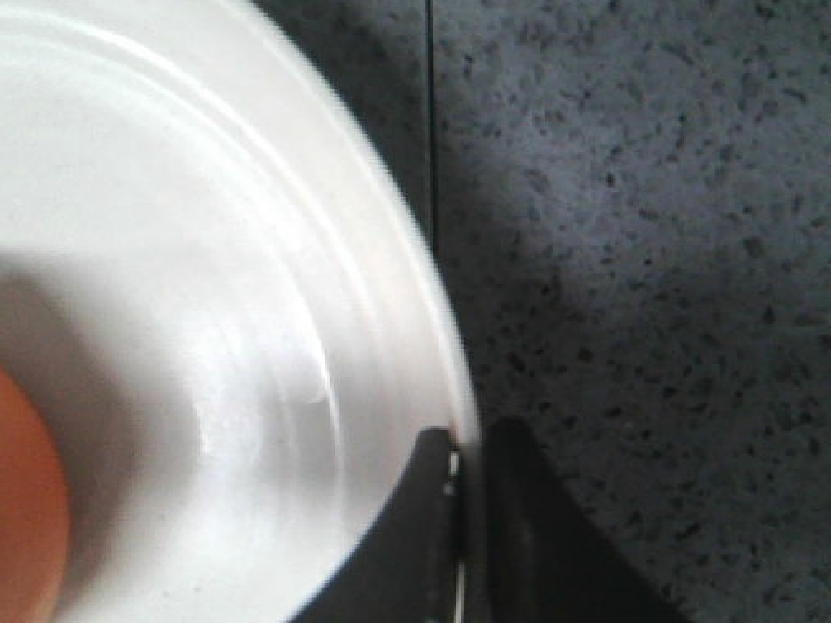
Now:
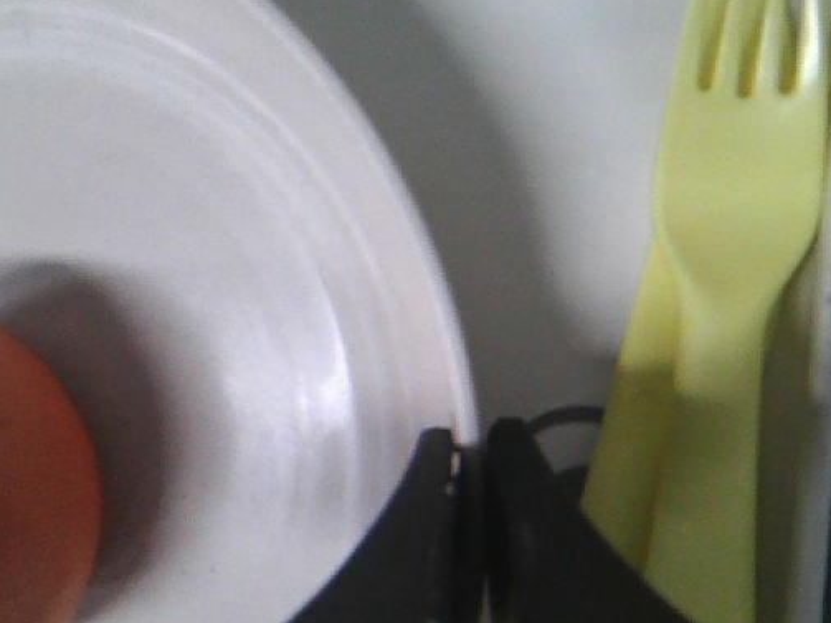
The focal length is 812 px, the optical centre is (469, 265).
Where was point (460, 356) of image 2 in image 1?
moved
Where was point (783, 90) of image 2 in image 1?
out of view
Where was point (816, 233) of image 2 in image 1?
out of view
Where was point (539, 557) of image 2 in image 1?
on the gripper
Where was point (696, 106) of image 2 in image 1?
out of view
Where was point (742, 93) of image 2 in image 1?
out of view
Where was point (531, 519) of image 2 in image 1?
on the gripper
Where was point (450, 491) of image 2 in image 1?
on the gripper
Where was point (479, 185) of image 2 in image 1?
out of view
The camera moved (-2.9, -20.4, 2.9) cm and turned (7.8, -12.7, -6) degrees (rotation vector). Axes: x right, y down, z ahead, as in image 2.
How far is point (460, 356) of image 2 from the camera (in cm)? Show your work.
Match in image 1: it moved, so can't triangulate
Depth ≈ 13.4 cm
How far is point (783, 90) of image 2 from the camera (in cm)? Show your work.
Match in image 1: out of view, so can't triangulate
Depth ≈ 13.2 cm
